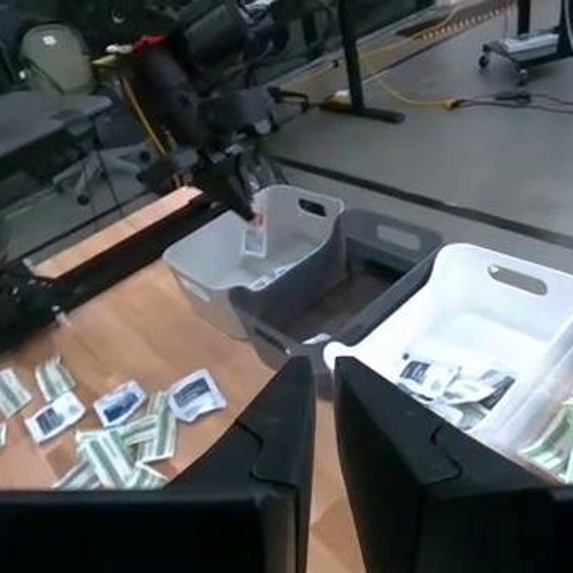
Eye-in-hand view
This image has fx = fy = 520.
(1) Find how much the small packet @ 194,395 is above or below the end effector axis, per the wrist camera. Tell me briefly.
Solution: Shift 22.9 centimeters down to line up.
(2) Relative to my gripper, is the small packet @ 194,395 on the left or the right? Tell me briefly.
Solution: I'd say left.
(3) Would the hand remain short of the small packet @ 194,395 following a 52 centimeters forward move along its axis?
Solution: Nope.
